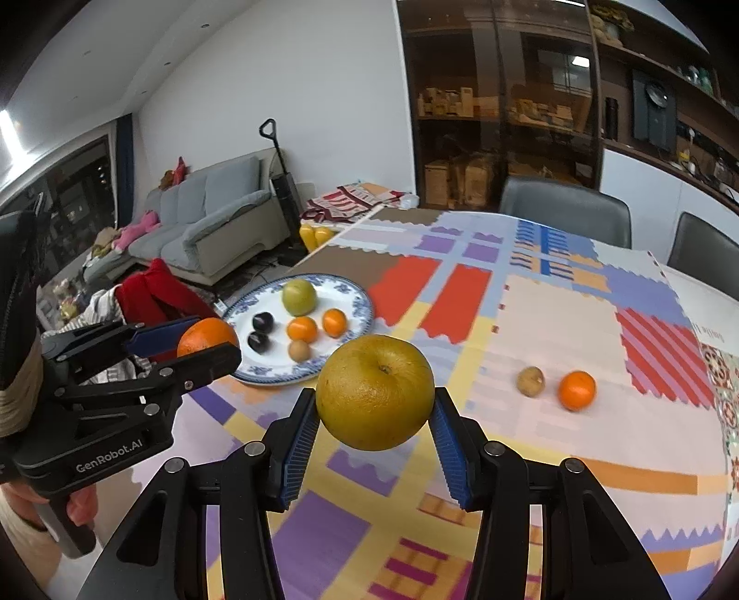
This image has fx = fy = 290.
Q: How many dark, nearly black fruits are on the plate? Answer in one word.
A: Two
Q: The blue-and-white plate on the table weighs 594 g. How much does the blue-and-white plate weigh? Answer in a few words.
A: 594 g
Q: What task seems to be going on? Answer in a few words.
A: Moving items with grippers
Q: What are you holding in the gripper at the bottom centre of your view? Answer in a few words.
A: A round yellow-brown fruit
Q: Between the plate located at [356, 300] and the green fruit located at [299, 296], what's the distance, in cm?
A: 7.5
